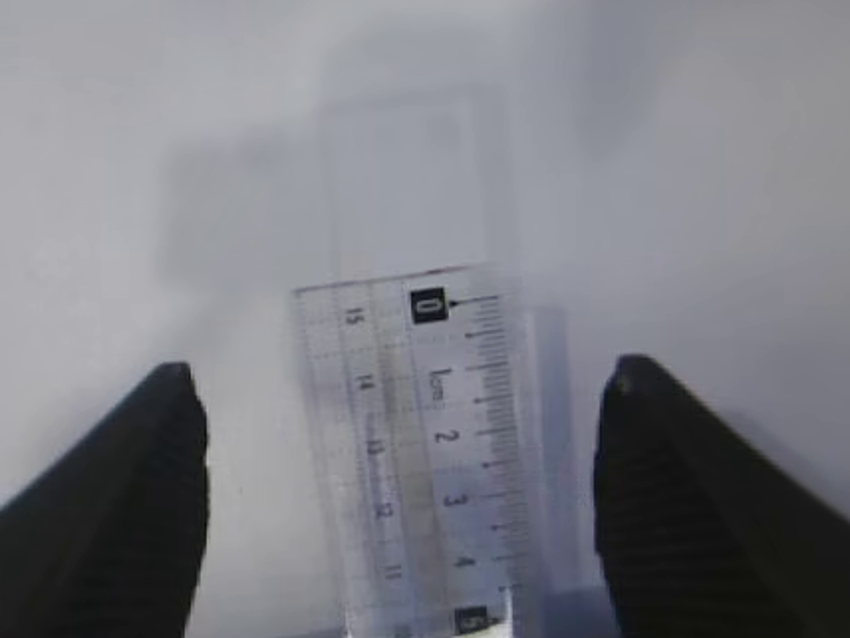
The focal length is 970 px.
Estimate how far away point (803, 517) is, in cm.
8.2
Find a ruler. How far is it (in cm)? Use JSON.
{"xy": [408, 354], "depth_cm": 14.2}
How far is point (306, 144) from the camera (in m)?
0.16
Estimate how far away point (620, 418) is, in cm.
10.7
